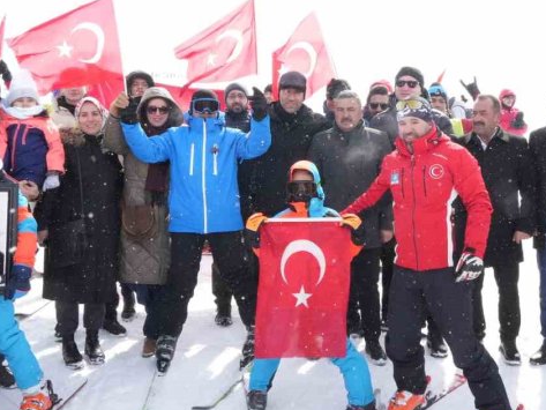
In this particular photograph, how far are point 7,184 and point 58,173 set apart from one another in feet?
3.44

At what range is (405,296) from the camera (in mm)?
4284

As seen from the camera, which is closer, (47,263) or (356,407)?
(356,407)

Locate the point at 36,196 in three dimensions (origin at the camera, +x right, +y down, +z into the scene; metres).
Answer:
(-2.00, -0.08, 5.23)

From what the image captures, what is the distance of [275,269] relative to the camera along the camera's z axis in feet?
14.8

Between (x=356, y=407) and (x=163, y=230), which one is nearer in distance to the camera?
(x=356, y=407)

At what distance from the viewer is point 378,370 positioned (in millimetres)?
5423

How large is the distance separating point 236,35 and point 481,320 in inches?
235

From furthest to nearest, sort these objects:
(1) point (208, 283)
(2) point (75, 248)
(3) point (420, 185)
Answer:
(1) point (208, 283) > (2) point (75, 248) > (3) point (420, 185)

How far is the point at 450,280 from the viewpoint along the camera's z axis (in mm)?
4097

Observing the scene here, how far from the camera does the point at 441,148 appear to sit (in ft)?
13.7

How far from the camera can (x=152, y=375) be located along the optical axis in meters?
5.50

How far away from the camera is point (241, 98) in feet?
22.1

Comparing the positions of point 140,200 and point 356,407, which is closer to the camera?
point 356,407

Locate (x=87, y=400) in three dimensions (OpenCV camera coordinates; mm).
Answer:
(-1483, 1565, 5043)

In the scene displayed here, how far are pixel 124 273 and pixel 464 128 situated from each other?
3.79 metres

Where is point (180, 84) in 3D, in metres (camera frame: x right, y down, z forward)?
(-2.89, -3.80, 18.55)

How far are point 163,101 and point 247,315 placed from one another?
2.27m

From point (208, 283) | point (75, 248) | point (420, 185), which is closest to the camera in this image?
point (420, 185)

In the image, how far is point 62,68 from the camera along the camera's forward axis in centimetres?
703

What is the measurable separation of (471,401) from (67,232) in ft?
12.3

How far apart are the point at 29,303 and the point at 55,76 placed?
295 cm

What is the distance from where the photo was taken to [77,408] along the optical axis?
4902 millimetres
